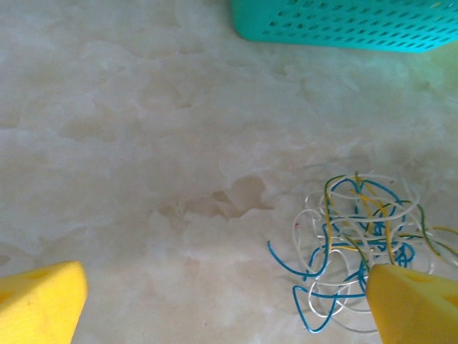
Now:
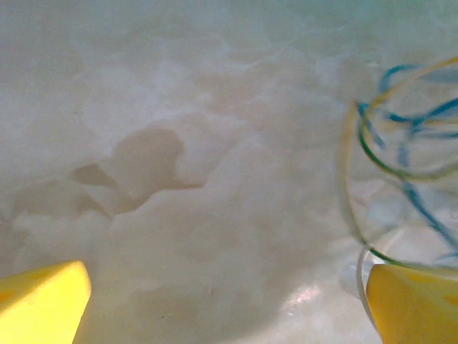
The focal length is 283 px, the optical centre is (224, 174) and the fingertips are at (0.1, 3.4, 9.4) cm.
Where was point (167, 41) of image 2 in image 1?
[260, 132]
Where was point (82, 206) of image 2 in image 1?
[215, 212]
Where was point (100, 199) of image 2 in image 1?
[223, 209]
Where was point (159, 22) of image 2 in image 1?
[257, 122]
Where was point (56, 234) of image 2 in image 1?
[202, 224]
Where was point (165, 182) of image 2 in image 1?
[255, 204]
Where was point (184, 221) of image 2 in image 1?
[263, 226]
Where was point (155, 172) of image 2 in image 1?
[251, 198]
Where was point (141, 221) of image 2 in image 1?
[242, 223]
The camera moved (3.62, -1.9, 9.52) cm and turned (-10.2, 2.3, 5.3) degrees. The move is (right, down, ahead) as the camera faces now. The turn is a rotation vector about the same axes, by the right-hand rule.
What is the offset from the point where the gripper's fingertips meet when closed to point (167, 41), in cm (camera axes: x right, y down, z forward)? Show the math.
Match in image 1: (260, 132)
Lens distortion: small
With the camera's turn undone = (260, 132) rotated by (10.2, -2.3, -5.3) degrees = (243, 76)
Shift in x = 243 - 167 = 76 px
Pixels from centre = 243 - 224 = 19 px
Depth = (focal length × move right - pixels from centre × move ahead) / shift = (283 × 3.62 - 19 × 9.52) / 76 = (1024.46 - 180.88) / 76 = 843.58 / 76 = 11.1 cm
Right of the camera = (x - centre x) × depth / focal length = (167 - 224) × 11.1 / 283 = -2.2 cm
Down from the camera = (y - centre y) × depth / focal length = (41 - 174) × 11.1 / 283 = -5.2 cm
From the fingertips = (right, down, depth) - fingertips = (-2.2, -5.2, 11.1) - (0.1, 3.4, 9.4) = (-2.3, -8.6, 1.7) cm
Would closing now pinch that exact spot? no
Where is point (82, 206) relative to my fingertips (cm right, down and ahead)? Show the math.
Match in image 1: (215, 212)
Lens distortion: small
With the camera's turn undone = (215, 212) rotated by (10.2, -2.3, -5.3) degrees = (205, 163)
Shift in x = 205 - 82 = 123 px
Pixels from centre = 205 - 224 = -19 px
Depth = (focal length × move right - pixels from centre × move ahead) / shift = (283 × 3.62 - (-19) × 9.52) / 123 = (1024.46 - (-180.88)) / 123 = 1205.34 / 123 = 9.8 cm
Right of the camera = (x - centre x) × depth / focal length = (82 - 224) × 9.8 / 283 = -4.9 cm
Down from the camera = (y - centre y) × depth / focal length = (206 - 174) × 9.8 / 283 = 1.1 cm
From the fingertips = (right, down, depth) - fingertips = (-4.9, 1.1, 9.8) - (0.1, 3.4, 9.4) = (-5.0, -2.3, 0.4) cm
Would closing now pinch that exact spot? no
